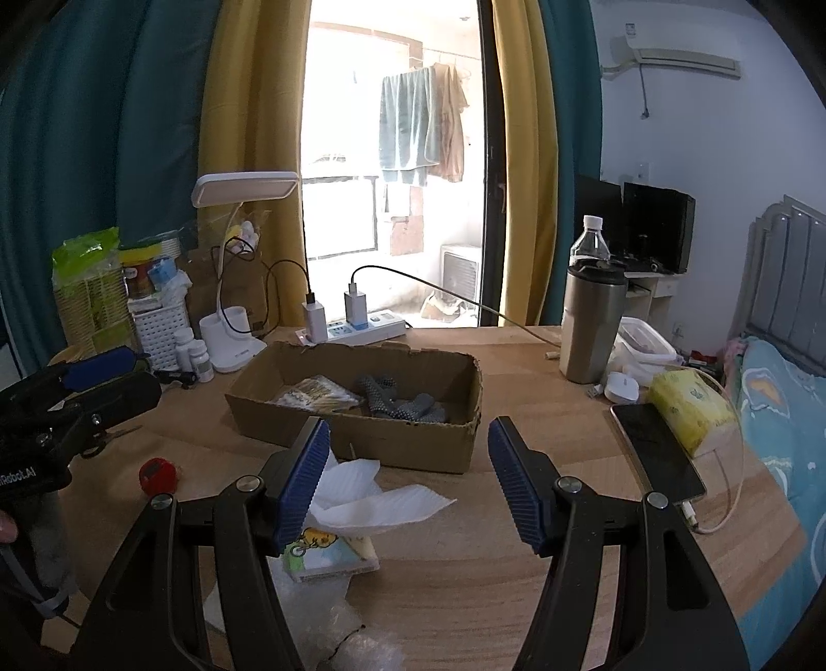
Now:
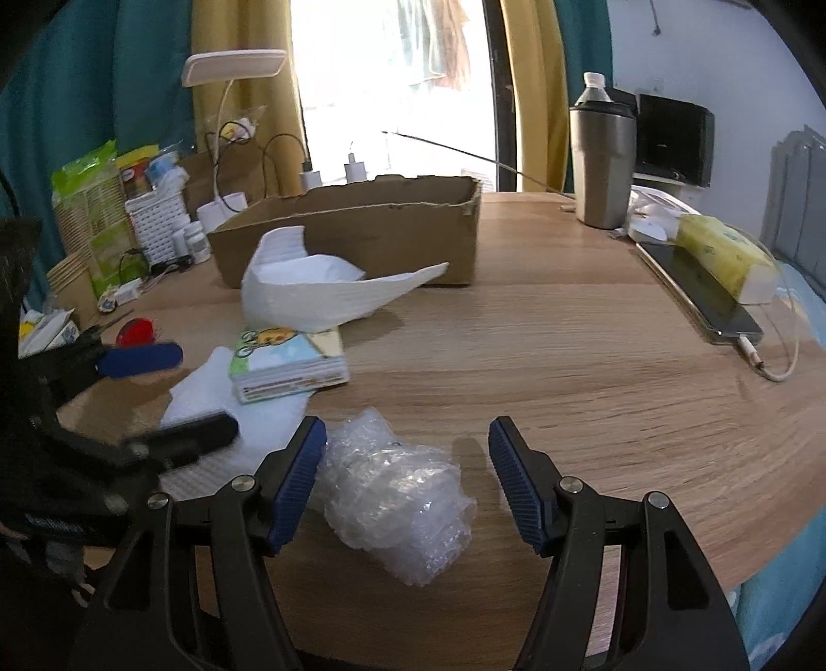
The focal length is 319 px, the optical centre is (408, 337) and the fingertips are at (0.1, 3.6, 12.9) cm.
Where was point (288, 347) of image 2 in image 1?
[333, 550]
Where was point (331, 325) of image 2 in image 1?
[365, 535]
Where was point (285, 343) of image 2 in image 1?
[330, 546]
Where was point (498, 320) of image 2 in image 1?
[487, 511]
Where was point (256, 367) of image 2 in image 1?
[311, 567]
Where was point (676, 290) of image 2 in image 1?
[636, 460]
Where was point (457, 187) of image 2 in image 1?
[456, 364]
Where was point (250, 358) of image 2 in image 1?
[305, 558]
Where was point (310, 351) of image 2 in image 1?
[351, 554]
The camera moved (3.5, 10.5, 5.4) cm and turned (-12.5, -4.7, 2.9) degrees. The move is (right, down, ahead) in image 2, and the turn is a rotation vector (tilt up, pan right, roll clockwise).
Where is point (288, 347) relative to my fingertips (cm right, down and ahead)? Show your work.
In image 1: (333, 550)
Lens distortion: too large to triangulate
Depth by eye ≈ 16.4 cm
Right of the camera ≈ -6.5 cm
Down from the camera ≈ 0.5 cm
From the fingertips = (right, down, depth) − fingertips = (-6.5, 0.5, 16.4) − (0.1, 3.6, 12.9) = (-6.6, -3.1, 3.5) cm
Between the fingers? no
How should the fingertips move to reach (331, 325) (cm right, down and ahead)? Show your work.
In image 1: (365, 535)
Lens distortion: too large to triangulate
Depth by eye ≈ 17.3 cm
Right of the camera = (x − centre x) × depth / focal length = (331 − 408) × 17.3 / 319 = -4.2 cm
Down from the camera = (y − centre y) × depth / focal length = (325 − 337) × 17.3 / 319 = -0.7 cm
From the fingertips = (right, down, depth) − fingertips = (-4.2, -0.7, 17.3) − (0.1, 3.6, 12.9) = (-4.3, -4.3, 4.4) cm
Between the fingers? no
